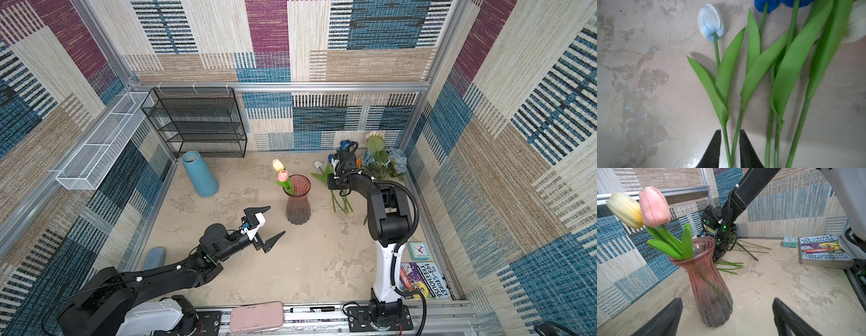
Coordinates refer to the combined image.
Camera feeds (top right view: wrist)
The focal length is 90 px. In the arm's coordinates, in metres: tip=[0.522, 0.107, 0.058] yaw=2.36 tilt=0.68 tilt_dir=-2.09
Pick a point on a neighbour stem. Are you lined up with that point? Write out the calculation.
Neighbour stem: pixel (739, 123)
Going straight down, the gripper lands at: (734, 128)
Gap right in the picture: about 0.008 m
Gap up in the picture: about 0.006 m
Picture right, in the arm's axes = (cos(yaw), sin(yaw)) = (cos(2.36), sin(2.36)) = (-0.710, 0.704)
Picture up, in the arm's axes = (-sin(yaw), cos(yaw)) = (-0.704, -0.710)
Move = gap right * picture right + gap up * picture up = 0.008 * (-0.710, 0.704) + 0.006 * (-0.704, -0.710) = (-0.010, 0.001) m
Target = tip + move = (0.522, 0.107) + (-0.010, 0.001) = (0.512, 0.108) m
Distance to move = sqrt((-0.010)^2 + 0.001^2) = 0.010 m
Lined up (within 0.02 m)? 0.010 < 0.02, so yes
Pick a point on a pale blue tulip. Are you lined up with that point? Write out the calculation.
Pale blue tulip: pixel (711, 21)
Going straight down, the gripper lands at: (734, 128)
Gap right in the picture: about -0.026 m
Gap up in the picture: about 0.134 m
Picture right, in the arm's axes = (cos(yaw), sin(yaw)) = (cos(2.36), sin(2.36)) = (-0.710, 0.704)
Picture up, in the arm's axes = (-sin(yaw), cos(yaw)) = (-0.704, -0.710)
Move = gap right * picture right + gap up * picture up = -0.026 * (-0.710, 0.704) + 0.134 * (-0.704, -0.710) = (-0.076, -0.113) m
Target = tip + move = (0.522, 0.107) + (-0.076, -0.113) = (0.446, -0.006) m
Distance to move = sqrt((-0.076)^2 + (-0.113)^2) = 0.136 m
Lined up (within 0.02 m)? 0.136 >= 0.02, so no
